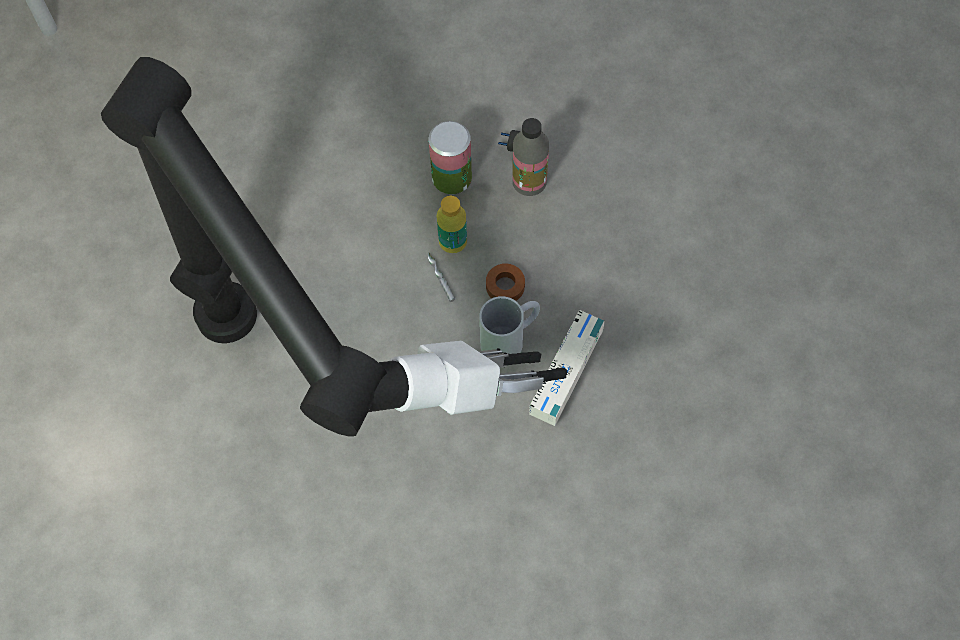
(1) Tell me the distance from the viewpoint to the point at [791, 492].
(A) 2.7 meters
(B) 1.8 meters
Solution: (B) 1.8 meters
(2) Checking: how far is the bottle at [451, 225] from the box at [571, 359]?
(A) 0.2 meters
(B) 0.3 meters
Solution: (B) 0.3 meters
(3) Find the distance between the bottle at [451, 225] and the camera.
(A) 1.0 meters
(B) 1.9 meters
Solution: (B) 1.9 meters
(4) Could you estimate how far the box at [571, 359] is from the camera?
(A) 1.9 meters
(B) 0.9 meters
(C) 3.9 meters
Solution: (A) 1.9 meters
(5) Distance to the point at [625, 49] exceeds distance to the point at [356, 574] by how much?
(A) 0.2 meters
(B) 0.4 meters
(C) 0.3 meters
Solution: (B) 0.4 meters
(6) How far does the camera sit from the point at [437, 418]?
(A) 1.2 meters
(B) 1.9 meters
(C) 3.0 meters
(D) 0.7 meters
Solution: (B) 1.9 meters
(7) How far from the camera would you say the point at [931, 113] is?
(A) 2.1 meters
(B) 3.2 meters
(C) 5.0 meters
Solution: (A) 2.1 meters
